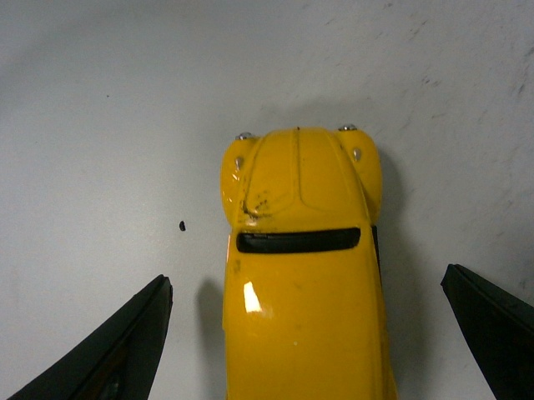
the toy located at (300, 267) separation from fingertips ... 22 millimetres.
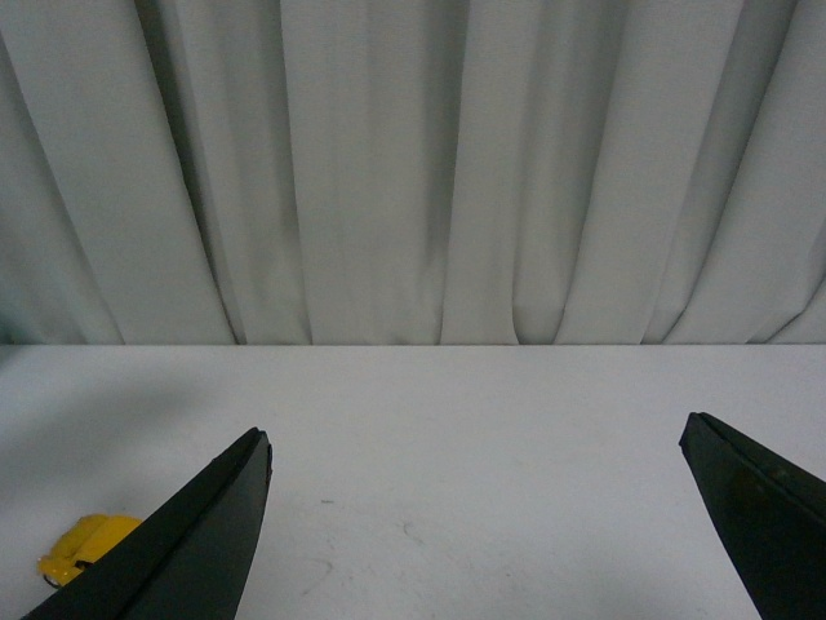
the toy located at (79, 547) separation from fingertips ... 365 millimetres.
